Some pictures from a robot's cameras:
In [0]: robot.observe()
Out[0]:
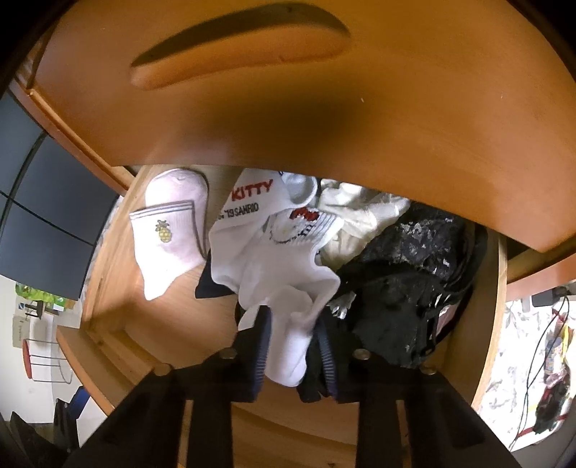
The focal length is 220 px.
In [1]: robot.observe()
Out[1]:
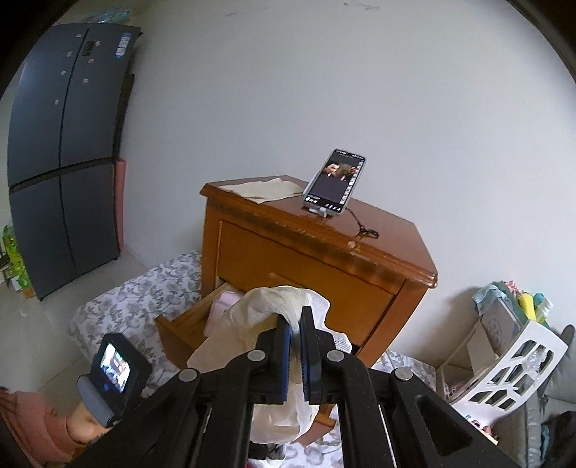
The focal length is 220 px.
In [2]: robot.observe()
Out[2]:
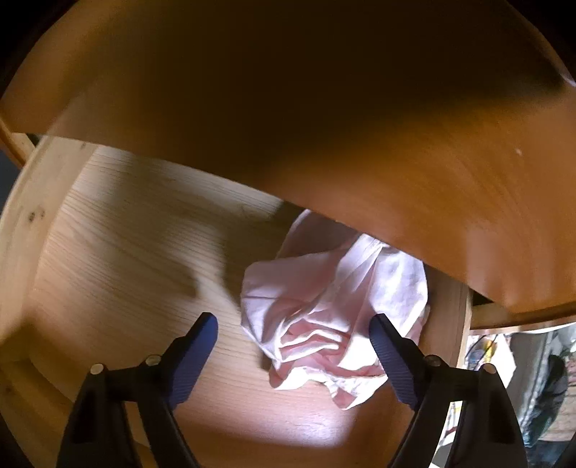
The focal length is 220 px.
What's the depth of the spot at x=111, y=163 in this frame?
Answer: 5.1 inches
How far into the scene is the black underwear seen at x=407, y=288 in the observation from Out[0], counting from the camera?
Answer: 5.1 inches
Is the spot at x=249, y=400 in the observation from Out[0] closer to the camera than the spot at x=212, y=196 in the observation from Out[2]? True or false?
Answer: true
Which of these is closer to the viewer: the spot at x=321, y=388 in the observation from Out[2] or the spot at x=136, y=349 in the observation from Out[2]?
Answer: the spot at x=136, y=349 in the observation from Out[2]
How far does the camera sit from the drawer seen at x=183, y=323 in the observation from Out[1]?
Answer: 16.7 inches
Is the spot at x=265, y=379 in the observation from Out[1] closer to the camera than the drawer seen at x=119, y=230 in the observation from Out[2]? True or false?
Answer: true
